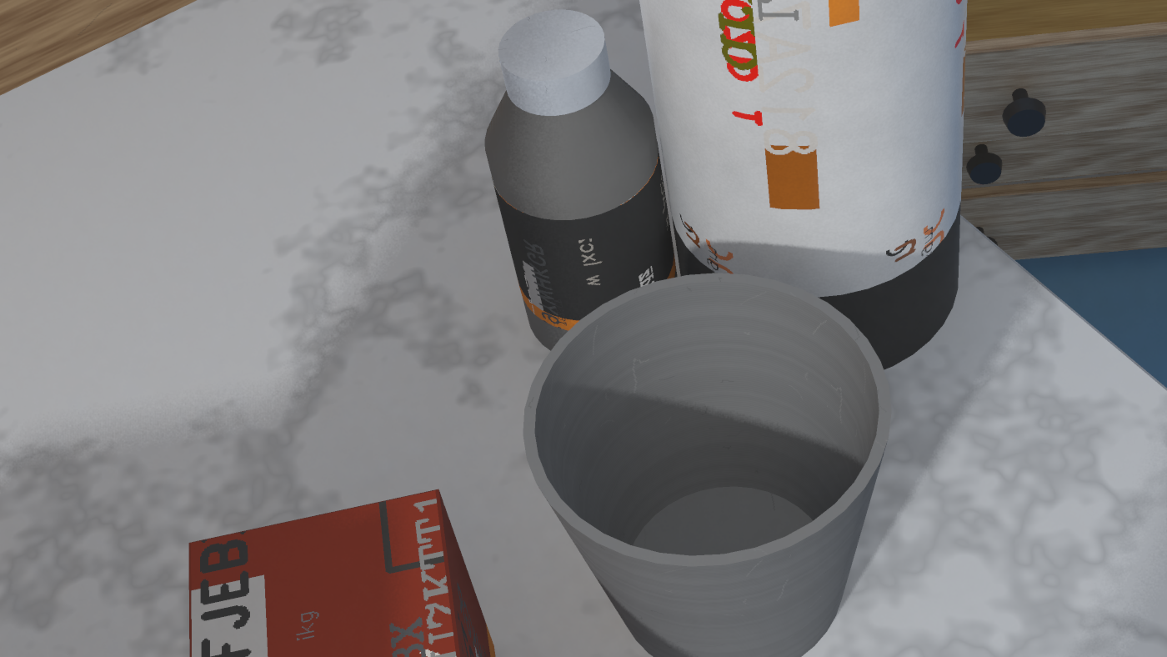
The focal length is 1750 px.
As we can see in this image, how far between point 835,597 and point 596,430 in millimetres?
78

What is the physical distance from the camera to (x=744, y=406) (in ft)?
1.601

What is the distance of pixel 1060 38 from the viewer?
111.2cm

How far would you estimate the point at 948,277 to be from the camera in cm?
52.9

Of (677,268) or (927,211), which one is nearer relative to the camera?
(927,211)

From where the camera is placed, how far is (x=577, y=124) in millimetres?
488

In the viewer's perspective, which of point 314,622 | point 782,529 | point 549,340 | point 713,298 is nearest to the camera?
point 314,622

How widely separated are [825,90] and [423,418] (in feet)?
0.578

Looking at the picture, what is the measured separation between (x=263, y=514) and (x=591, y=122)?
0.517 ft

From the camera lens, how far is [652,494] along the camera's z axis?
0.502 m

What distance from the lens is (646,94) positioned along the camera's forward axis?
0.630m

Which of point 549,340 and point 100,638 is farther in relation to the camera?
point 549,340

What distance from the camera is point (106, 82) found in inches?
26.74

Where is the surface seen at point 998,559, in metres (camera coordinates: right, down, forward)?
(0.115, 0.064, 0.485)

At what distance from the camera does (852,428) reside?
1.497 ft

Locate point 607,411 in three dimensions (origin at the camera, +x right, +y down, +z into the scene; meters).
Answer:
(0.006, 0.023, 0.475)

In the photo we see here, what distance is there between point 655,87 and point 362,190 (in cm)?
16.7
